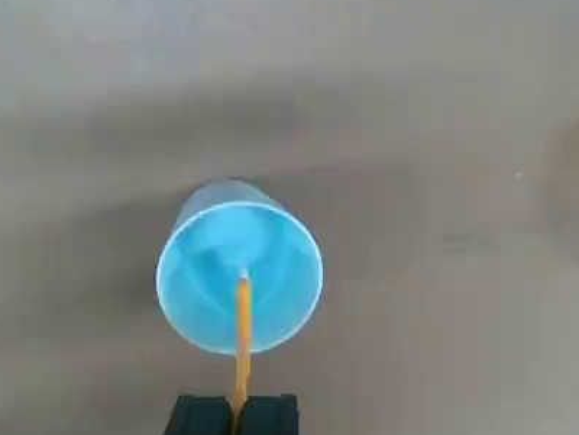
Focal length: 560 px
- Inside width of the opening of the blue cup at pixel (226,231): 0.070 meters
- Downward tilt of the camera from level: 69 deg
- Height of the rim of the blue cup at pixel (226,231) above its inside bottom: 0.072 meters
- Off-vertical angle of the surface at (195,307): 6 deg
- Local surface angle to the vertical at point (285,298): 6 deg
